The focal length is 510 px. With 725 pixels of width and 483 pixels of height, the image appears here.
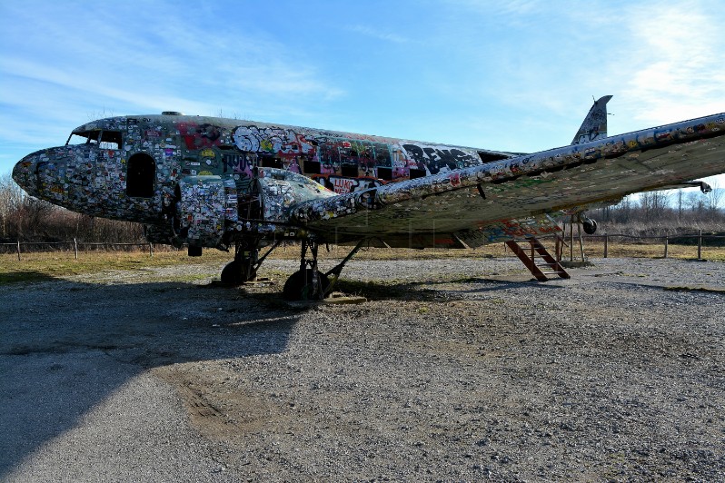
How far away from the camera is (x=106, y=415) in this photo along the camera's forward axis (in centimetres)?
449

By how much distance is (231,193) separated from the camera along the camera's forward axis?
9438 millimetres

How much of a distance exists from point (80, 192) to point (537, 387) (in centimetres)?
926

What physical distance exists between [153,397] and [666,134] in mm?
5980

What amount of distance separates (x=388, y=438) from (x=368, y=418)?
0.49m

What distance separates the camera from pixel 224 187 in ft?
31.0

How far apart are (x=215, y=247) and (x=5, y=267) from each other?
14.9 meters

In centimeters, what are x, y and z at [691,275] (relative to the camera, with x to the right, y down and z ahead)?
(1090, 113, 1703)

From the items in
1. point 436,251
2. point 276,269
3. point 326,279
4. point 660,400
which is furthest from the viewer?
point 436,251

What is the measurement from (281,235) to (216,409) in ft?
18.2

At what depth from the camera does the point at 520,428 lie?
4.22 meters

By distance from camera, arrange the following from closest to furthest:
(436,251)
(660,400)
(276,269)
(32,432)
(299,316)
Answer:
(32,432)
(660,400)
(299,316)
(276,269)
(436,251)

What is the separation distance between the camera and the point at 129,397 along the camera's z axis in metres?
4.98

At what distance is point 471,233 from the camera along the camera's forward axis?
38.7 feet

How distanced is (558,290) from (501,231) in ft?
10.2

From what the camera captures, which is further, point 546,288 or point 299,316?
point 546,288

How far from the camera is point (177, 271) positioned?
768 inches

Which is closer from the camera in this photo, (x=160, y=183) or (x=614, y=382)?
(x=614, y=382)

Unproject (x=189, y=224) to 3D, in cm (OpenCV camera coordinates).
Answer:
(-305, -30, 905)

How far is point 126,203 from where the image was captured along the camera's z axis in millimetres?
10508

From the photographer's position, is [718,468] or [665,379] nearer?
[718,468]

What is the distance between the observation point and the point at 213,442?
3973 millimetres

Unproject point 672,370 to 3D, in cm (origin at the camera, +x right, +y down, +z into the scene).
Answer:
(359, 150, 595)
